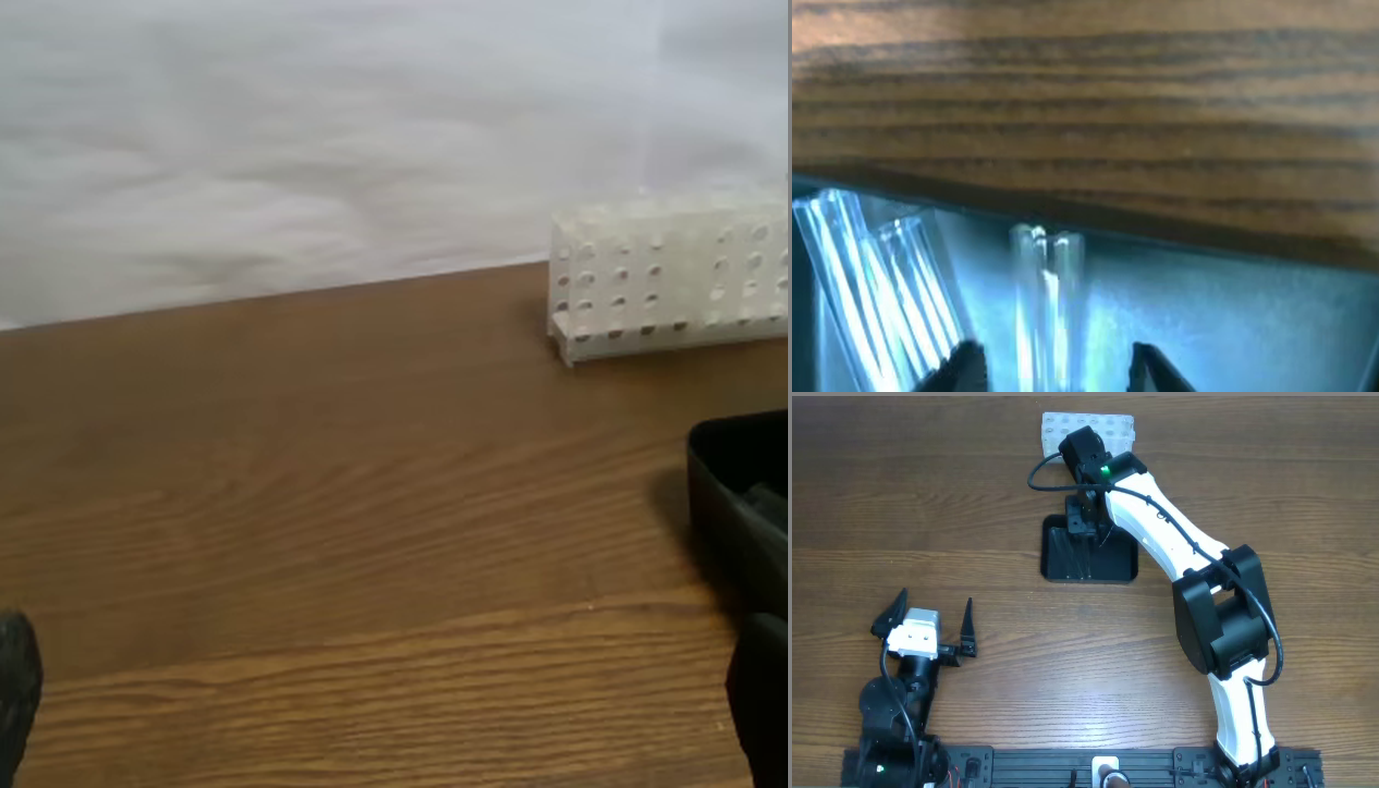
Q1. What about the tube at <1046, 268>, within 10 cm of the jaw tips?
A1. yes

